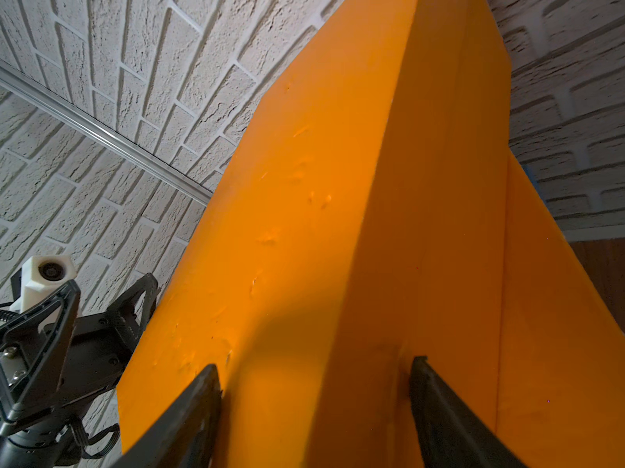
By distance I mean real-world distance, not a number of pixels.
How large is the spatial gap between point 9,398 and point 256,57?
37.9cm

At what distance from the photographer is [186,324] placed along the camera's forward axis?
156 mm

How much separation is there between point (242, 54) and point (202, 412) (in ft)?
1.258

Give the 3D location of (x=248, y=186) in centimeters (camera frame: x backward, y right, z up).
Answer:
(-18.8, -4.5, 3.2)

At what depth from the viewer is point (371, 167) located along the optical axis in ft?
0.287

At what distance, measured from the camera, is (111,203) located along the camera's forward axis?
2.061ft

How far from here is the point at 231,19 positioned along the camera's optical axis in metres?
0.311

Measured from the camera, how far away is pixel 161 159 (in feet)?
2.183

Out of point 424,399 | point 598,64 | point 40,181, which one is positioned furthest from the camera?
point 40,181

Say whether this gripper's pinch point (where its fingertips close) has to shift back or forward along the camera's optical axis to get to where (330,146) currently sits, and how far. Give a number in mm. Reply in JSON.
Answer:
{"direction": "forward", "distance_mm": 20}

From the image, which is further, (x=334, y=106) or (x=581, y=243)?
(x=581, y=243)

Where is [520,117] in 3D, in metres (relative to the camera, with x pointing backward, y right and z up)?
(-0.322, 0.263, 0.138)

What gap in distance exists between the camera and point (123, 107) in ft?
1.753

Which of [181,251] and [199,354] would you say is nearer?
[199,354]

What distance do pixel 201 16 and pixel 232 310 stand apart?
0.360 metres

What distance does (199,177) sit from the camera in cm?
68.5

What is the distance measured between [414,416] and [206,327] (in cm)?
9.7

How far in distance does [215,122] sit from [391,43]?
43.1 centimetres

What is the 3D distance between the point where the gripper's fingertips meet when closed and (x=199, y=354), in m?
0.061

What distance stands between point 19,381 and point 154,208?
55.5 centimetres

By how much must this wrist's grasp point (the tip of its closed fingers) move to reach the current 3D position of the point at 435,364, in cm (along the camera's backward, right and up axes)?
(0.0, 4.2, 0.5)

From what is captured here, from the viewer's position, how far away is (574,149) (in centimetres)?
33.0

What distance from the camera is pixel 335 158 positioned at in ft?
0.354

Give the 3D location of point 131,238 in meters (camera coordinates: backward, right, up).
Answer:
(-0.646, -0.434, -0.009)

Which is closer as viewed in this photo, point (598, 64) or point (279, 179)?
point (279, 179)

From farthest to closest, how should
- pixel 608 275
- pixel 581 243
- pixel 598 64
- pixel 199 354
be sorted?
pixel 581 243 > pixel 608 275 > pixel 598 64 > pixel 199 354

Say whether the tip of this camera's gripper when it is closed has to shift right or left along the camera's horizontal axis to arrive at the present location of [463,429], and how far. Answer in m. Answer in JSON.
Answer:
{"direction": "right", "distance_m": 0.031}
